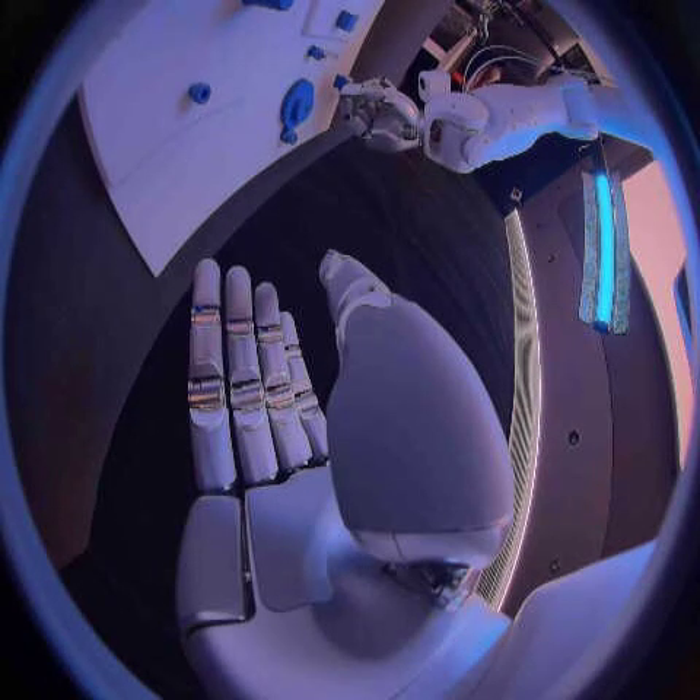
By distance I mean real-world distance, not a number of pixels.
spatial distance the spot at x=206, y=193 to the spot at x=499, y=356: 59.2 inches
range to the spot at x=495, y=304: 46.3 inches
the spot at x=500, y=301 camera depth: 49.0 inches
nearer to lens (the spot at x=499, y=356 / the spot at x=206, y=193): the spot at x=206, y=193
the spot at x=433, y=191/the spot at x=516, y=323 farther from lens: the spot at x=516, y=323
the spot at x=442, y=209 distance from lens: 43.7 inches
